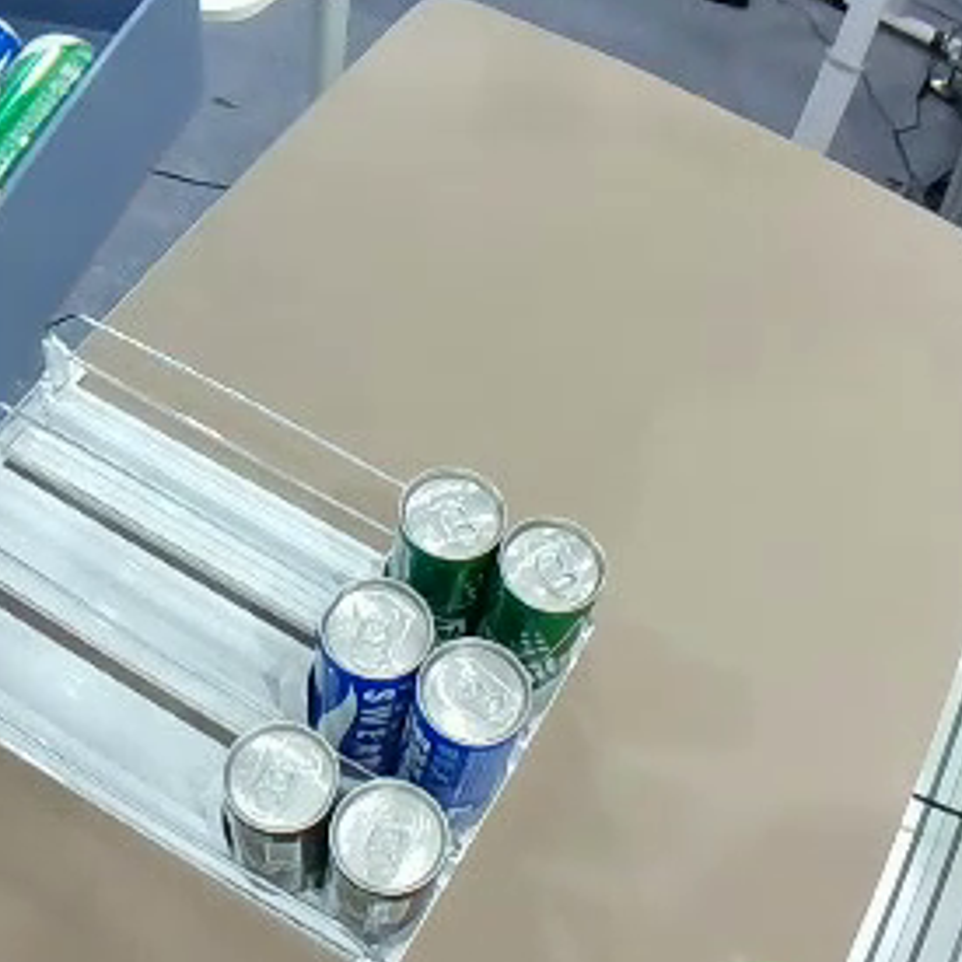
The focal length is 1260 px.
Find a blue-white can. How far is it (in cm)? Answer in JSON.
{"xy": [376, 634], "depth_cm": 56.1}
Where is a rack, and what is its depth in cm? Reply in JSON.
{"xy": [110, 596], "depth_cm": 71.2}
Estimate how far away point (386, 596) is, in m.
0.572
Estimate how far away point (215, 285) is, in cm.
82.5
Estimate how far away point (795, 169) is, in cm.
93.8
